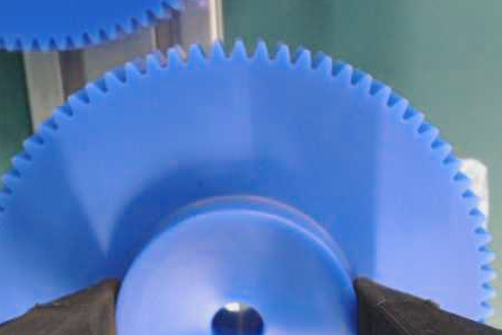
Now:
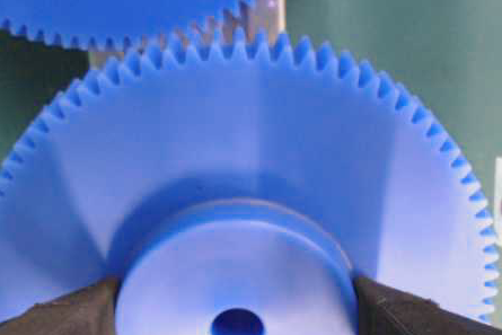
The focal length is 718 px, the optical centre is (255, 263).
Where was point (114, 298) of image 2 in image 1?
moved
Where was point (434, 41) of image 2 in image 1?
[378, 40]
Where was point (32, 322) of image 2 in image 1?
on the gripper
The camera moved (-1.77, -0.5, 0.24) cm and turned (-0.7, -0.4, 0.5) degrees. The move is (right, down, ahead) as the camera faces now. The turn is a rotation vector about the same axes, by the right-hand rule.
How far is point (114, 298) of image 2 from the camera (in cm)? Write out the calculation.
In image 1: it moved, so can't triangulate
Estimated depth ≈ 16.3 cm
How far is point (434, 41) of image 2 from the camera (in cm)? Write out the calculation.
In image 1: (378, 40)
Lens distortion: small
With the camera's turn undone = (378, 40) rotated by (0.7, 0.4, -0.5) degrees = (382, 29)
Parallax in x = 382 − 434 = -52 px
Pixels from centre = 382 − 255 = 127 px
Depth = (focal length × move right − pixels from centre × move ahead) ÷ parallax = (718 × (-1.77) − 127 × 0.24) ÷ (-52) = (-1270.86 − 30.48) ÷ (-52) = -1301.34 ÷ (-52) = 25.0 cm
